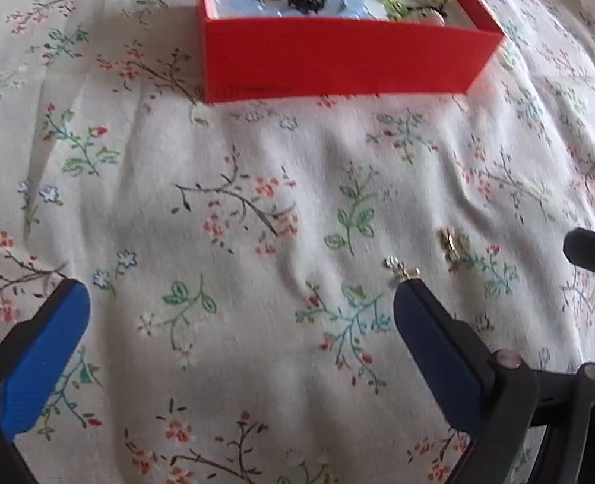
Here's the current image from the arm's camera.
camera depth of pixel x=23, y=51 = 15.8 centimetres.
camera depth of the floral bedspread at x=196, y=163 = 16.1 centimetres.
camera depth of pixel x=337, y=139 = 18.2 centimetres.
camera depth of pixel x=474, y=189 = 19.0 centimetres.
